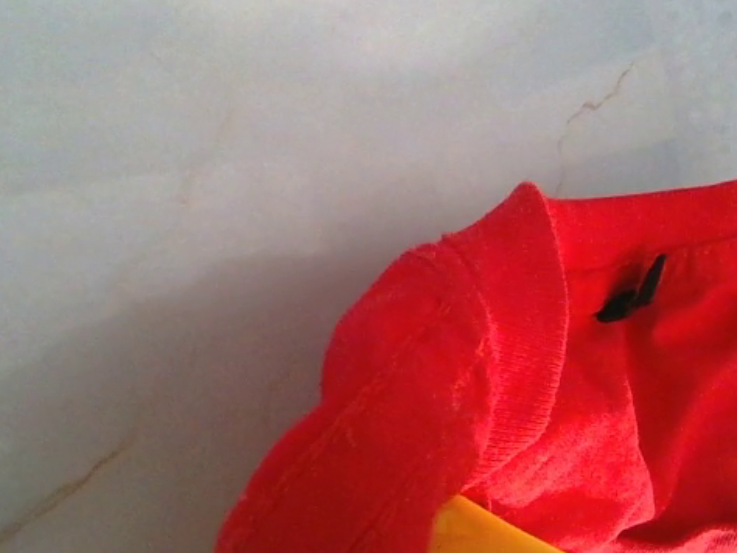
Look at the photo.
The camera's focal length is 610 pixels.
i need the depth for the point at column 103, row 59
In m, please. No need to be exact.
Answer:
The range from the camera to the point at column 103, row 59 is 0.11 meters.
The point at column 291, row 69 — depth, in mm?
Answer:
The estimated depth of the point at column 291, row 69 from the camera is 138 millimeters.
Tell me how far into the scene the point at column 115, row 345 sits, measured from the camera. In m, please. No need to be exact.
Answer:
The range from the camera to the point at column 115, row 345 is 0.11 meters.
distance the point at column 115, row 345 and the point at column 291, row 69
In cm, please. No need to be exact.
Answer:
As the crow flies, the point at column 115, row 345 to the point at column 291, row 69 is 7 centimeters.
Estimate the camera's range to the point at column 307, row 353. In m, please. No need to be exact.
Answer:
The point at column 307, row 353 appears at a camera distance of 0.13 meters.
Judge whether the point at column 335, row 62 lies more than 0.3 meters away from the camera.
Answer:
No.
